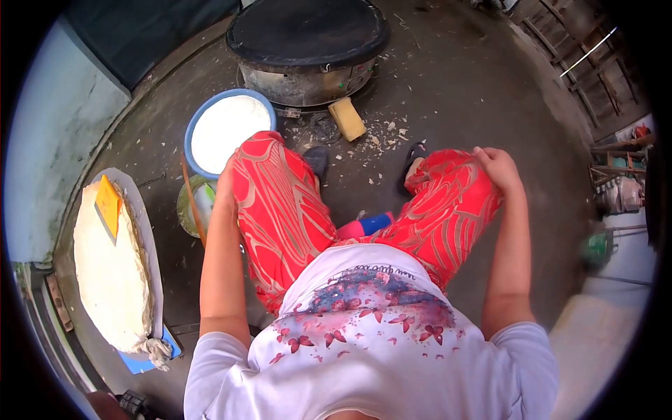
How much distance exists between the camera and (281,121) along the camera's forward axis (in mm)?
813

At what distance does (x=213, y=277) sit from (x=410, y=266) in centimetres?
33.2

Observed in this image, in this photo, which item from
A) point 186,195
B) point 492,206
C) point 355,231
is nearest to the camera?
point 492,206

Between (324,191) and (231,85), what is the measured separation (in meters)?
0.667

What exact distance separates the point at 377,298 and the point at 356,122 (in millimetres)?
623

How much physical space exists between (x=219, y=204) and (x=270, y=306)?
22.6cm

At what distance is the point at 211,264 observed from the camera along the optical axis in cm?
30.8

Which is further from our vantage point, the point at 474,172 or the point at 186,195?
the point at 186,195

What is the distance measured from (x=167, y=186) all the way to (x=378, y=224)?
2.815ft

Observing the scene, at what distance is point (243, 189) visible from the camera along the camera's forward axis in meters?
0.315

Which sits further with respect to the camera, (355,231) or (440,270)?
(355,231)

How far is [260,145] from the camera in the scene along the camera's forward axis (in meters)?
0.319

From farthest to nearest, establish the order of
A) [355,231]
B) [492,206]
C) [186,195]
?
1. [186,195]
2. [355,231]
3. [492,206]

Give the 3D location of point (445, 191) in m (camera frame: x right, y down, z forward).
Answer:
(0.226, -0.014, 0.402)

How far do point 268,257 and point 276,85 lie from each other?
576 mm

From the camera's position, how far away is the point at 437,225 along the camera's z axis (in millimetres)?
383

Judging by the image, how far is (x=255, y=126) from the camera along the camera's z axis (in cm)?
65.2

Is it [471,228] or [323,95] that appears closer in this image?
[471,228]

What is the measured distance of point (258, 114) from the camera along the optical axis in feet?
2.179

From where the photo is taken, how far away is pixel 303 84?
623 mm

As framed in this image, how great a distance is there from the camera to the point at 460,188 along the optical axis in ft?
1.220

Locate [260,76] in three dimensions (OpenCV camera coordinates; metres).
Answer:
(-0.252, -0.414, 0.615)

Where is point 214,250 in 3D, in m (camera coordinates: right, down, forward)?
(-0.204, 0.089, 0.317)
